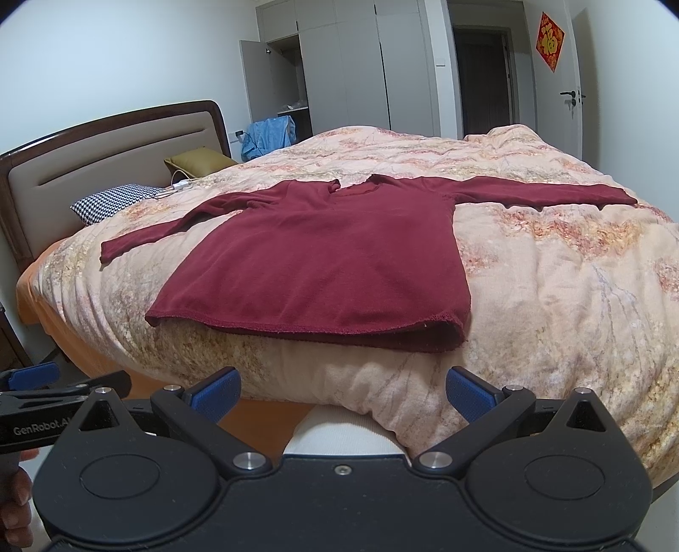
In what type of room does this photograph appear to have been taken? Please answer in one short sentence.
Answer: The photograph appears to have been taken in a bedroom.
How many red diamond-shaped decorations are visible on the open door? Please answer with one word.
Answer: One
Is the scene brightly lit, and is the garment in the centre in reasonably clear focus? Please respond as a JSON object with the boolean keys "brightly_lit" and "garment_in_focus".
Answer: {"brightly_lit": true, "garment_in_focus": true}
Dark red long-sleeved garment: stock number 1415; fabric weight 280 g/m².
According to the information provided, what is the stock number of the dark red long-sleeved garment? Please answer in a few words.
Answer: Stock number 1415
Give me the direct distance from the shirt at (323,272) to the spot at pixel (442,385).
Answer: 0.6 ft.
